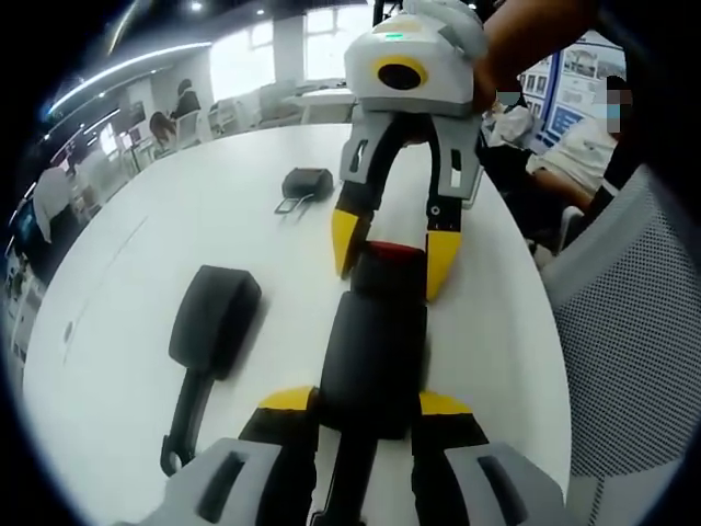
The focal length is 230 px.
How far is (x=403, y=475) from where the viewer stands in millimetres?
90

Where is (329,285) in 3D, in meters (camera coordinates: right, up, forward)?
(-0.022, -0.001, 0.172)

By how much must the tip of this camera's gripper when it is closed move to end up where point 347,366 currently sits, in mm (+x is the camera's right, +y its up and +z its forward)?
(-9, 19, -9)

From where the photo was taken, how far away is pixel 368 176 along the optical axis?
0.158 m

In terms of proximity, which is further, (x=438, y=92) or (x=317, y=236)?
(x=317, y=236)

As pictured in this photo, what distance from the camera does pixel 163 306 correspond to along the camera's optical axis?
6.16 inches

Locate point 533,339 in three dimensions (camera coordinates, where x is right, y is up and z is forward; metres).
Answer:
(0.135, -0.043, 0.139)

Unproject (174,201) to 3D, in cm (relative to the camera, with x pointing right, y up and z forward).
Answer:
(-31.1, 14.0, 28.4)

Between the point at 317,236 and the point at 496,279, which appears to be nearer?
the point at 496,279

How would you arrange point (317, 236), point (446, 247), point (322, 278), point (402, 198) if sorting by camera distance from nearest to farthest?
point (446, 247) < point (322, 278) < point (317, 236) < point (402, 198)

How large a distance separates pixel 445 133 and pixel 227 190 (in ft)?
0.978

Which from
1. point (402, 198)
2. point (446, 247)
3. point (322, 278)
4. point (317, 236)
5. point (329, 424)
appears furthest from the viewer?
point (402, 198)

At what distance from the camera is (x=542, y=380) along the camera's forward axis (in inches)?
4.64

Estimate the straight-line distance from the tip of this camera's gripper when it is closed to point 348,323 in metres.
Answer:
0.039

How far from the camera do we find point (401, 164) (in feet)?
1.042

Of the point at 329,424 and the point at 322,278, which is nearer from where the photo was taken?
the point at 329,424

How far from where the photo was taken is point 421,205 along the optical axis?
0.797 feet

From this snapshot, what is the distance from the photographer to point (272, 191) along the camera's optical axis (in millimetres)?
268

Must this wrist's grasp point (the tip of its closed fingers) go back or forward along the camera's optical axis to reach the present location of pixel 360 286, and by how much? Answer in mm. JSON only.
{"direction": "forward", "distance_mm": 33}

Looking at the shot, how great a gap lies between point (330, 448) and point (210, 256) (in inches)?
7.69

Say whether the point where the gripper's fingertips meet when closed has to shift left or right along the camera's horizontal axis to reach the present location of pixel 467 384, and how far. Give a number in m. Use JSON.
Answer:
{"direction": "right", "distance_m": 0.064}

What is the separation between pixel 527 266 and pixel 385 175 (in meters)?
0.163

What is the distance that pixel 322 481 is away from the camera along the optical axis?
87 mm

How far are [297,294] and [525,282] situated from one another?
0.652 feet

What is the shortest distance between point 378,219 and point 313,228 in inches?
2.51

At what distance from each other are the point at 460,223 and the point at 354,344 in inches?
4.01

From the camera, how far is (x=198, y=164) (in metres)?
0.393
